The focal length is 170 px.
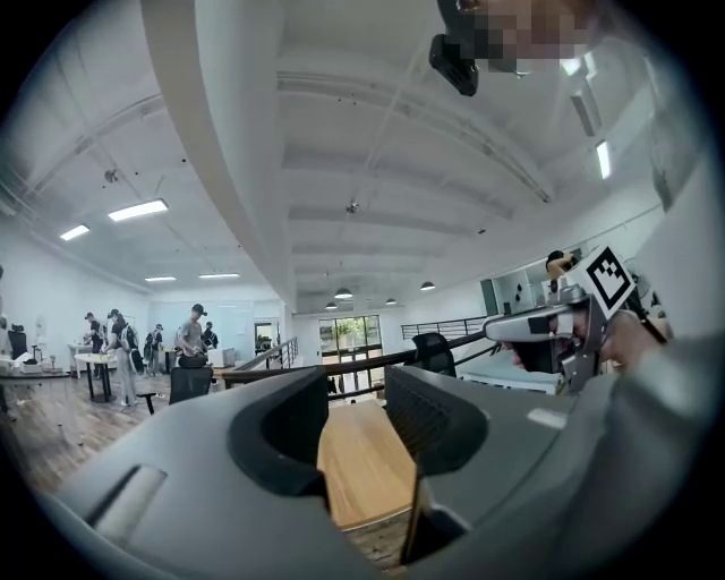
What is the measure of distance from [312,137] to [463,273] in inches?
260.81

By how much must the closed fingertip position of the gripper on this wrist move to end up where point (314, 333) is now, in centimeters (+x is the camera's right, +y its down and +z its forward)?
(-216.2, 215.0, 776.7)

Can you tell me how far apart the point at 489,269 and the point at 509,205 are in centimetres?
237.0

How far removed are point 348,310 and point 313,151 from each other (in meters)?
6.662

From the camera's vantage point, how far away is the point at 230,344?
461.8 centimetres

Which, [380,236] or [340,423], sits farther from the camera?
[380,236]

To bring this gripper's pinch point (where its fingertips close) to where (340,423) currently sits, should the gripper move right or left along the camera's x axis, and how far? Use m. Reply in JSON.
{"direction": "left", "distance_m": 0.115}

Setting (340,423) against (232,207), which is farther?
(232,207)

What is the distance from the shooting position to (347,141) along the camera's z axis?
6.716 ft

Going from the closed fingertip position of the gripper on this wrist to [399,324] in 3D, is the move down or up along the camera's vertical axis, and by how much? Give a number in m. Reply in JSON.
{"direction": "down", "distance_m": 1.783}

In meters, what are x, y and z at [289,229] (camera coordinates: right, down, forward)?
(-1.798, -1.509, 4.087)

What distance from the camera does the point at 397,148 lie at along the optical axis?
2232 millimetres

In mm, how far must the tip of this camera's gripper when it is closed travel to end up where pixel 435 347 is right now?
1294

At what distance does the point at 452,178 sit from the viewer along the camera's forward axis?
9.398 feet

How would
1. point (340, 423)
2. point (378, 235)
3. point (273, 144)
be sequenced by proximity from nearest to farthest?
point (340, 423) → point (273, 144) → point (378, 235)

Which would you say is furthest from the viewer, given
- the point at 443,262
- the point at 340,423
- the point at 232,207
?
the point at 443,262

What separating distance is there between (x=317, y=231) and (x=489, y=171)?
14.105ft

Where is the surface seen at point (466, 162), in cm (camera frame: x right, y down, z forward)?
(198.9, -233.8, 243.9)

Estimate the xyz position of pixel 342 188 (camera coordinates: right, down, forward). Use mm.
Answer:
(-327, -1962, 3077)

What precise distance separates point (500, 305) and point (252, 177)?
843.2 centimetres

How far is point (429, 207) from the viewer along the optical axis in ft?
12.799

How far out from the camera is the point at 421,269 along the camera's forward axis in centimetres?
799.8

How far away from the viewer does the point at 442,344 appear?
4.007 feet

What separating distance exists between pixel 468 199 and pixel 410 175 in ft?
5.436

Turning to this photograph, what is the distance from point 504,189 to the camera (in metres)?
3.041

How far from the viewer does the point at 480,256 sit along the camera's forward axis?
5506 mm
